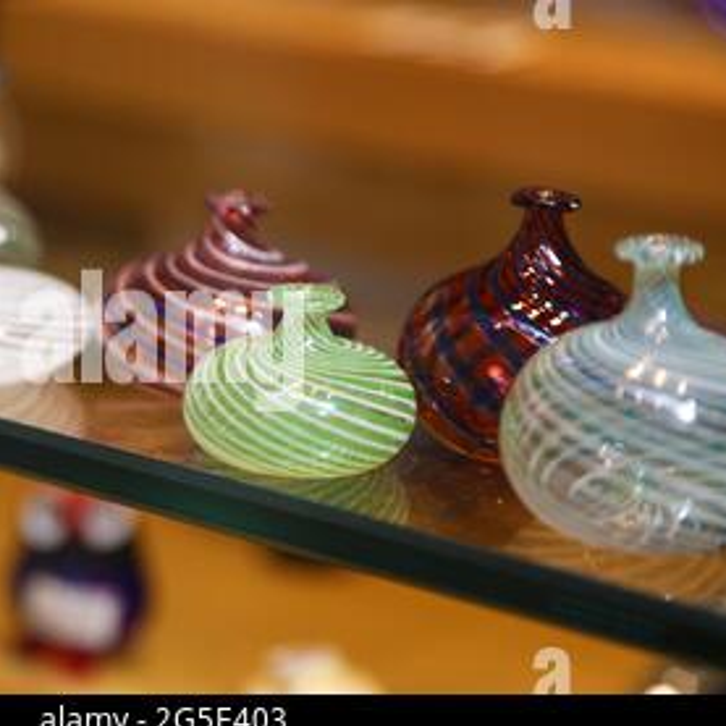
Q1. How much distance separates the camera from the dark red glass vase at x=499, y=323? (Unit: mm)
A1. Measured from the camera, the dark red glass vase at x=499, y=323 is 743 millimetres away.

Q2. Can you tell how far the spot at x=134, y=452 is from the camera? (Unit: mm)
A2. The camera is separated from the spot at x=134, y=452 by 740 millimetres.

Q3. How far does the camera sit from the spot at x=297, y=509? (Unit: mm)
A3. From the lens, the spot at x=297, y=509 is about 709 millimetres away.

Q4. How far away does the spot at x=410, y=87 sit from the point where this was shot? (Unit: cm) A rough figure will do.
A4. The spot at x=410, y=87 has a depth from the camera of 148 centimetres.

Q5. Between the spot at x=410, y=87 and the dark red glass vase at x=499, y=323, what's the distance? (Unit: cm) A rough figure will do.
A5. A straight line from the spot at x=410, y=87 to the dark red glass vase at x=499, y=323 would be 75 centimetres long.

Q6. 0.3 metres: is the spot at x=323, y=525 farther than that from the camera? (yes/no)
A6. Yes.

